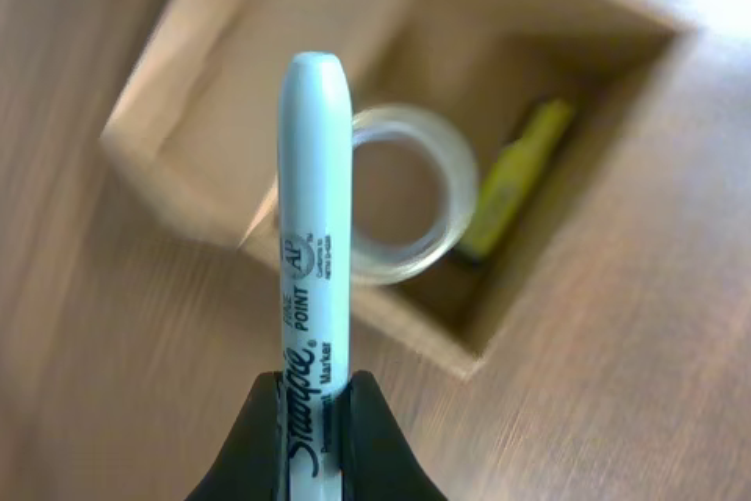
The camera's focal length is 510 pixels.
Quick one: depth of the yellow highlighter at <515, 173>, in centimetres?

32.2 cm or so.

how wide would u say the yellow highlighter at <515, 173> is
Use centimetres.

Something like 2.9 cm.

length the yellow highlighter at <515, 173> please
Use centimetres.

11.8 cm end to end.

